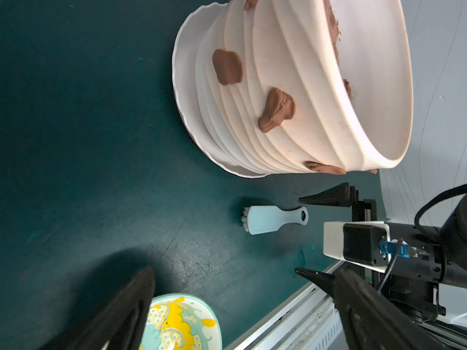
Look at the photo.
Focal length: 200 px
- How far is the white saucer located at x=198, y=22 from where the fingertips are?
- 9.9 inches in a straight line.
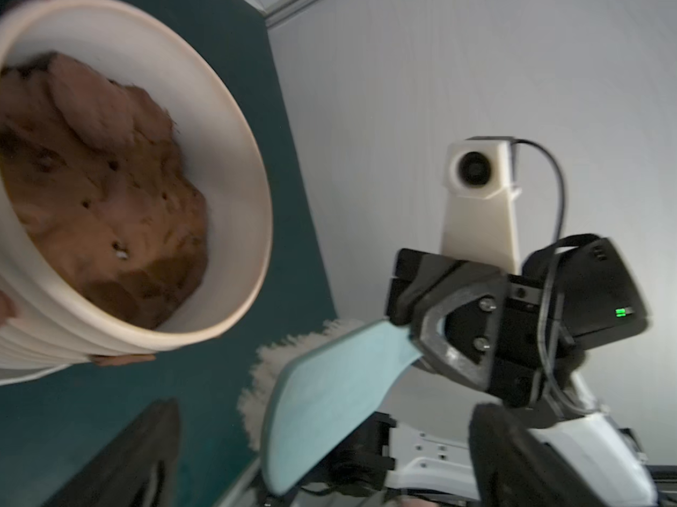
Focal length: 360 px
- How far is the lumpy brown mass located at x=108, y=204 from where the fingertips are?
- 8.2 inches in a straight line.
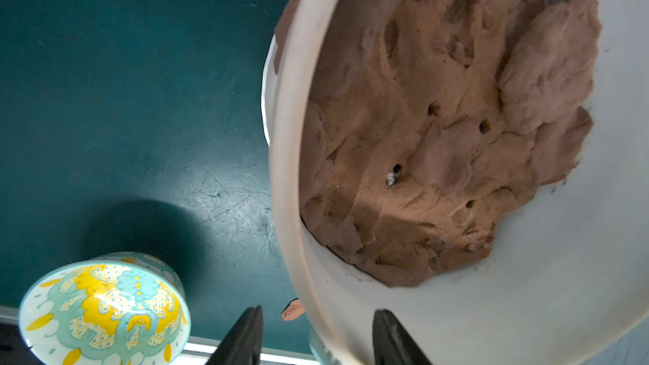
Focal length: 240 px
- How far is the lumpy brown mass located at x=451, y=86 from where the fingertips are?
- 4.7 inches in a straight line.
